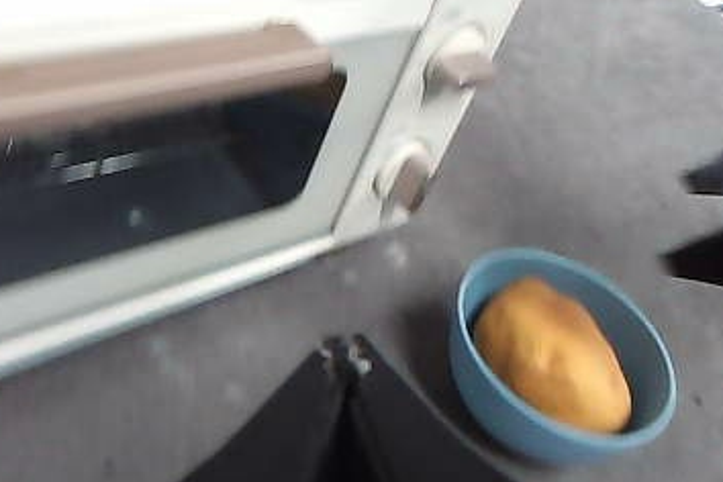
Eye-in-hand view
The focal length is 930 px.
Guess how far the blue bowl is from the lens. No need to be exact. Reply in plain English.

The camera is separated from the blue bowl by 18 inches.

width check, the blue bowl vs 3 inches: is it wider

Yes.

How long do you think the potato is? No need to be exact. Reply in plain English.

At its longest, the potato measures roughly 4 inches.

Is the potato or is the cream TOSHIBA oven the farther one from the camera? Reply in plain English.

In terms of distance to the camera, between the potato and the cream TOSHIBA oven the larger belongs to the potato.

From the potato at (x=540, y=340), how far is the cream TOSHIBA oven at (x=68, y=39)? No need to be exact. Reply in plain English.

Taking depth into account, the potato at (x=540, y=340) and the cream TOSHIBA oven at (x=68, y=39) are 11 inches apart.

